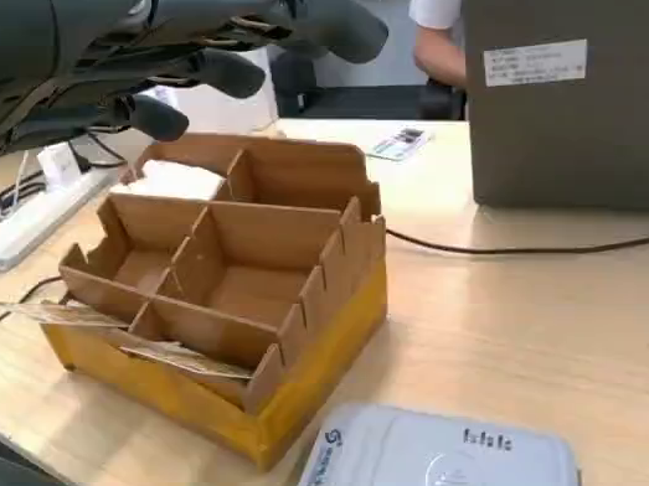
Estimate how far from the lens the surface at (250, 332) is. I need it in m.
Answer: About 0.294m.
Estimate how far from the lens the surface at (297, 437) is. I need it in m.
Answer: About 0.333m.
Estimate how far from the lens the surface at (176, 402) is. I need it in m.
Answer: About 0.333m.
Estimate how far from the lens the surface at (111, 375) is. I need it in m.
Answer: About 0.379m.
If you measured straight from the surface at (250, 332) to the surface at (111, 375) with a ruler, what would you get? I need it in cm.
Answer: About 15.3cm.
